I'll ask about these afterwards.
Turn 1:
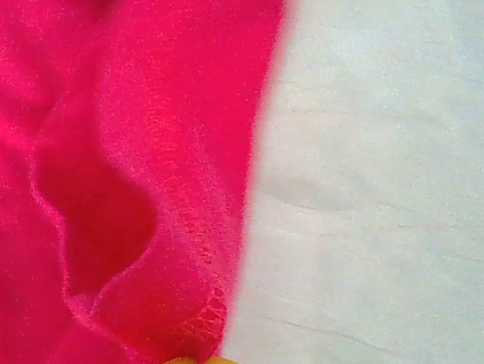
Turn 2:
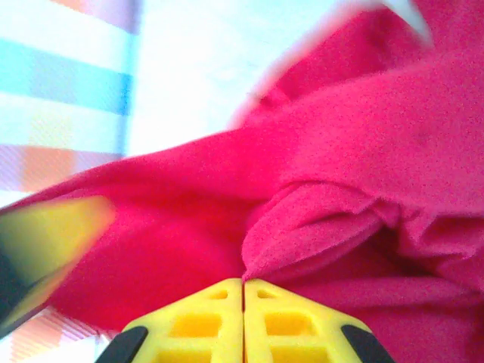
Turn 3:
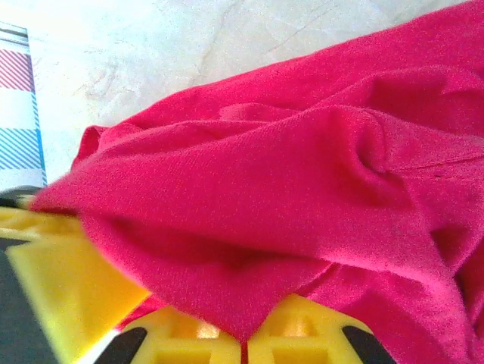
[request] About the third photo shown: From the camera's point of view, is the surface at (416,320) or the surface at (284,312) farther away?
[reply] The surface at (416,320)
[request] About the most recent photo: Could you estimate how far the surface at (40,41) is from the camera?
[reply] 55.6 cm
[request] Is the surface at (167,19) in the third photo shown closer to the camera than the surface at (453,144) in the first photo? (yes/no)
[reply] No
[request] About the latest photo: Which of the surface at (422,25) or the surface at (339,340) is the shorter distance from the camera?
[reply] The surface at (339,340)
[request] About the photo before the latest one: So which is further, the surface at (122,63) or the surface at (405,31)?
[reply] The surface at (122,63)
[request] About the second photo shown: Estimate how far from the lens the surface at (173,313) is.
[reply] 6.9 cm
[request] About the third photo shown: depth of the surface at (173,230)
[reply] 8.9 cm
